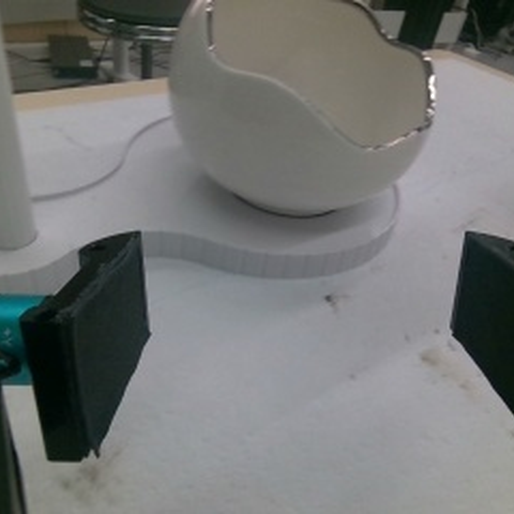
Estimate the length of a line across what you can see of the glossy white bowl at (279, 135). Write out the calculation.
Actual size: about 13.0 cm
Opposite edges: (172, 108), (433, 108)
Size in the image = 433 - 172 = 261 px
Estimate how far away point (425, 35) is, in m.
1.34
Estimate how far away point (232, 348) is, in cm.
19.1
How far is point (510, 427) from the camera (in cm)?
18.2
